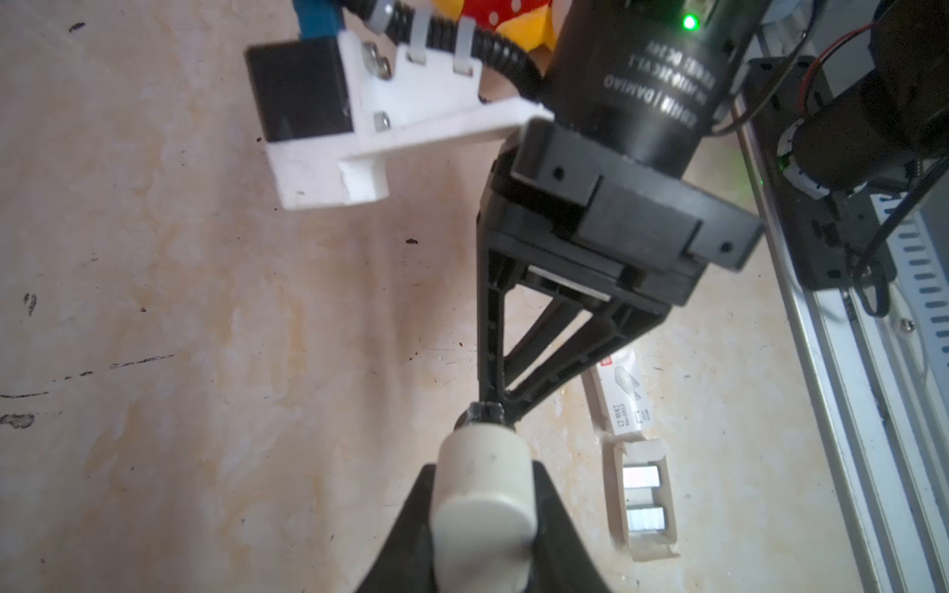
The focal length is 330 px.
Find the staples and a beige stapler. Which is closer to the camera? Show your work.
Staples: pixel (641, 518), depth ≈ 22.1 cm
Beige stapler: pixel (482, 508), depth ≈ 6.2 cm
Comparison: 6.2 < 22.1
Closer to the camera: beige stapler
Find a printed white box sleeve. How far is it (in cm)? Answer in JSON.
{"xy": [624, 396], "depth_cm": 22.6}
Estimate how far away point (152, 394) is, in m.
0.231
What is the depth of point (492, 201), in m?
0.098
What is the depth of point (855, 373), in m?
0.250
